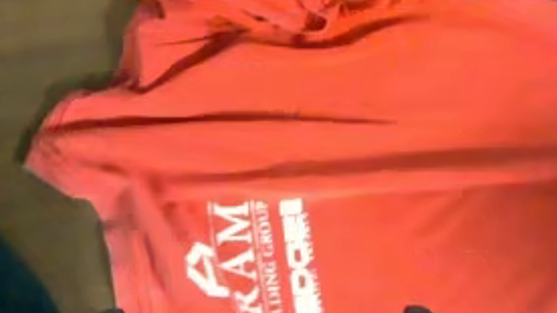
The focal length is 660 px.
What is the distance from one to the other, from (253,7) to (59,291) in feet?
0.793

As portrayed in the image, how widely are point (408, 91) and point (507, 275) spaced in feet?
0.491

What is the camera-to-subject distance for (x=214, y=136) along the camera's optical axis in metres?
0.471

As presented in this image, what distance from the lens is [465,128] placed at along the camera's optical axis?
48.9 cm

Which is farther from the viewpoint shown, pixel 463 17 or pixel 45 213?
pixel 463 17

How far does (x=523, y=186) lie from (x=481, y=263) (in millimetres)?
66

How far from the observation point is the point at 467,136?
1.605 feet

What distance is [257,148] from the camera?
0.472 metres

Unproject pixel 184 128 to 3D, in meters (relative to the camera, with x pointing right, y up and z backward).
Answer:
(-0.067, 0.021, -0.469)

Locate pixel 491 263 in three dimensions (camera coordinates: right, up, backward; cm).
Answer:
(15.3, -7.6, -47.8)

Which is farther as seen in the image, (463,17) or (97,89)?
(463,17)

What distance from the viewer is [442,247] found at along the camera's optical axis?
1.562 ft

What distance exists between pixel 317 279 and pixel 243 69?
0.522 ft

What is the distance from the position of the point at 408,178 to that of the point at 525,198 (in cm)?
8.9

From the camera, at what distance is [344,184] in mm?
475

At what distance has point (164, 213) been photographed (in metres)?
0.461

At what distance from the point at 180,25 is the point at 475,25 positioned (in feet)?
0.740

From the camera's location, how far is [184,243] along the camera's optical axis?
459 millimetres

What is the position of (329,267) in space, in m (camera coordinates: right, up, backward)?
(0.036, -0.077, -0.467)

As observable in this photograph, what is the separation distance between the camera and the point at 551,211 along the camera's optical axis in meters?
0.488
